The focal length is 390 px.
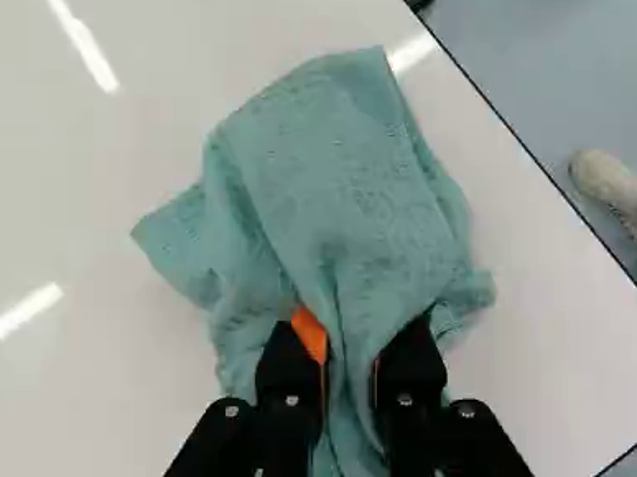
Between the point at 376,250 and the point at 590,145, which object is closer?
the point at 376,250

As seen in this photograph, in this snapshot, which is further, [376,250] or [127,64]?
[127,64]

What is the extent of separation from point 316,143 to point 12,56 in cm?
23.2

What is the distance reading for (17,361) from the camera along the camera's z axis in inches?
9.07

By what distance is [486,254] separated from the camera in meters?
0.209

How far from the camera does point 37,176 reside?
0.244 metres

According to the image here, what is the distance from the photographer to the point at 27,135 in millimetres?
248

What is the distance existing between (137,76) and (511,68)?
1.062 m

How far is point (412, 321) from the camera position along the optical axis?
0.436ft

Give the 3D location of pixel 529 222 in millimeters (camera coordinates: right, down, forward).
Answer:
(116, -8, 209)

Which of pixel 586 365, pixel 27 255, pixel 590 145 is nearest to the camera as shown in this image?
pixel 586 365

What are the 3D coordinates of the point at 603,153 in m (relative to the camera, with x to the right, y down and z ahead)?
(0.707, -0.210, 0.930)

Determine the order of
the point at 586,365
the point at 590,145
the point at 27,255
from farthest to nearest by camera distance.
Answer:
the point at 590,145 → the point at 27,255 → the point at 586,365

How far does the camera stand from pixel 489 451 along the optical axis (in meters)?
0.106

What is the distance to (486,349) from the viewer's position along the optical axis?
0.666 ft

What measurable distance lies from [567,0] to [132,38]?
1.227 meters

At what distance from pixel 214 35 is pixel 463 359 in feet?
0.776

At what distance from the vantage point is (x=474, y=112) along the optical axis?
22.0 cm

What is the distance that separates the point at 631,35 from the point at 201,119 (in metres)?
1.272

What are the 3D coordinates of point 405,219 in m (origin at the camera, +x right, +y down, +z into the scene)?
(0.031, -0.007, 0.138)

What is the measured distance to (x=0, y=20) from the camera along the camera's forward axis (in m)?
0.259

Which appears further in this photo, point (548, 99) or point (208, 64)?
point (548, 99)

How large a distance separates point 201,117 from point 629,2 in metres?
1.322
